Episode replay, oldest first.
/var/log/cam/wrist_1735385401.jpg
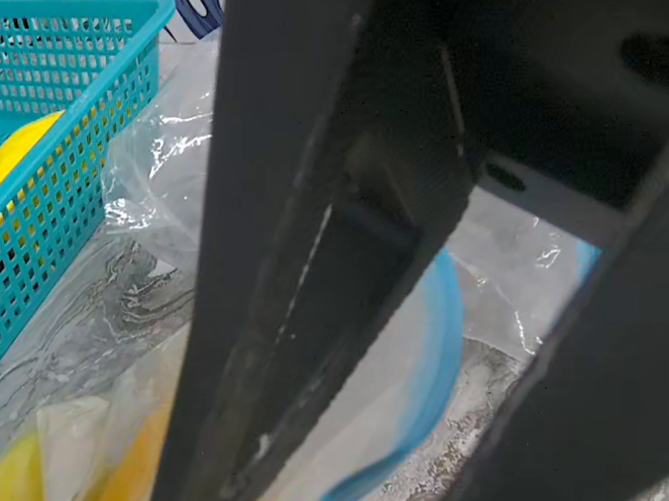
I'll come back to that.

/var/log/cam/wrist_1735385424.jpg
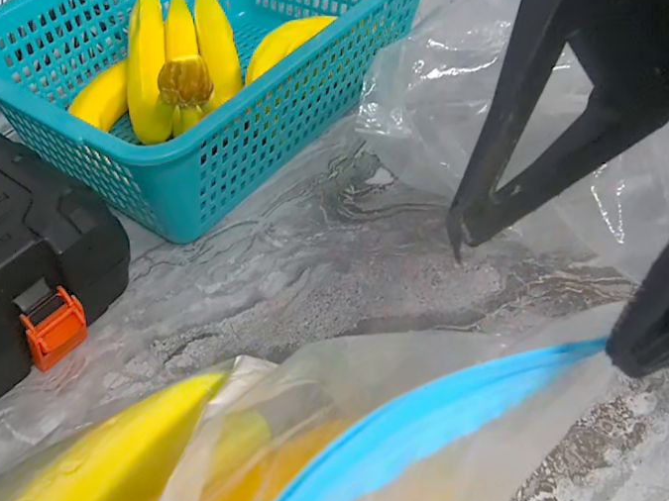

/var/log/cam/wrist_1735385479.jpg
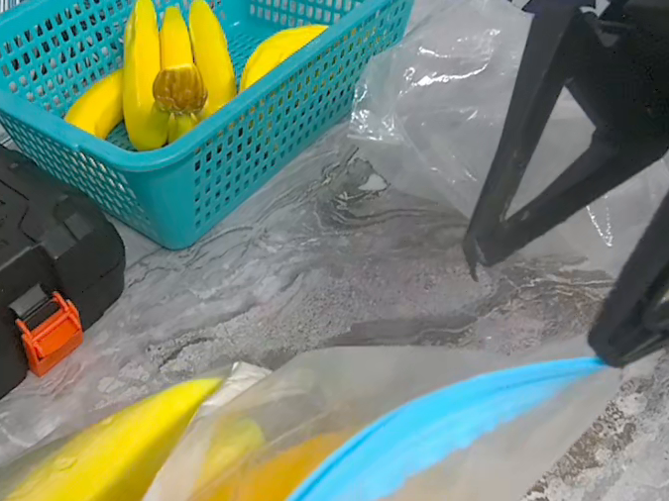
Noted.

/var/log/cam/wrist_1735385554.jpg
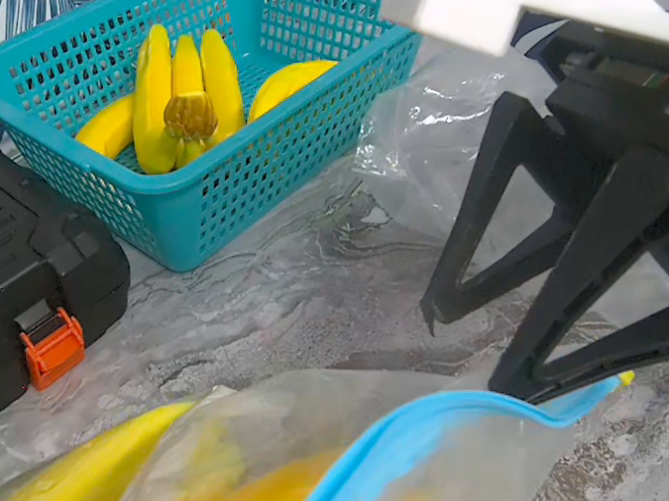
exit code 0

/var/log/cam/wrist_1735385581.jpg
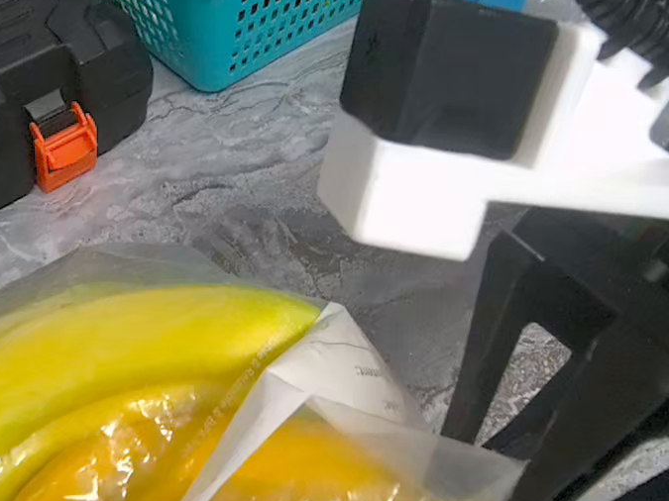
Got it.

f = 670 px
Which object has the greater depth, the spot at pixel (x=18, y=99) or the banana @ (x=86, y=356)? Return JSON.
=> {"answer": "spot at pixel (x=18, y=99)"}
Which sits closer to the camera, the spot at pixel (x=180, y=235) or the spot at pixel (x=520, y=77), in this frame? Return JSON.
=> {"answer": "spot at pixel (x=520, y=77)"}
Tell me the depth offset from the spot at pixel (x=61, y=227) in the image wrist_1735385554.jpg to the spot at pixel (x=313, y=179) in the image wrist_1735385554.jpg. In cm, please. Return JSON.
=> {"answer_cm": 17.9}
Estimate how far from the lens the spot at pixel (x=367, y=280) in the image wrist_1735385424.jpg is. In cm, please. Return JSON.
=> {"answer_cm": 45.3}
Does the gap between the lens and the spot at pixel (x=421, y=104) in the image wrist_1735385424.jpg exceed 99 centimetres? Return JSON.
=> {"answer": false}
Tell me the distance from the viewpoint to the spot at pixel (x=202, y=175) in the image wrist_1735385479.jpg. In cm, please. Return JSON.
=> {"answer_cm": 44.0}
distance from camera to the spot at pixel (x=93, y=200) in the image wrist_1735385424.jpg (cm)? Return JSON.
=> {"answer_cm": 39.7}
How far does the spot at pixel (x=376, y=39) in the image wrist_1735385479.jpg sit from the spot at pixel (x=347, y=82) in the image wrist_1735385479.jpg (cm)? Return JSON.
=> {"answer_cm": 3.9}
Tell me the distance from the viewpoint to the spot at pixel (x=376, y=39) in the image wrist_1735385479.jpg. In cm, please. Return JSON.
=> {"answer_cm": 56.9}
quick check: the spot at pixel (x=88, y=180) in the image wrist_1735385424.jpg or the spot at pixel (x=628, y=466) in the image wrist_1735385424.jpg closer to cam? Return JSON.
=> {"answer": "spot at pixel (x=628, y=466) in the image wrist_1735385424.jpg"}
